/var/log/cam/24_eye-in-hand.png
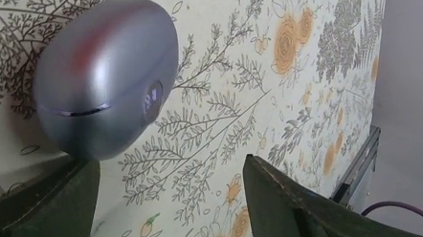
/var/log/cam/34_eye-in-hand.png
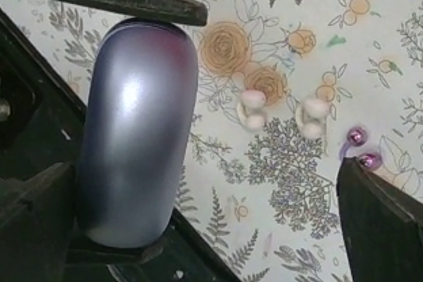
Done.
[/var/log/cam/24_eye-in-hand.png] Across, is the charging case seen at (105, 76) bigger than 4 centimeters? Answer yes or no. Yes.
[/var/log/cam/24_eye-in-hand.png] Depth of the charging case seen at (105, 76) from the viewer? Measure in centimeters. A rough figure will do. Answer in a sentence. The camera depth at the charging case seen at (105, 76) is 11 centimeters.
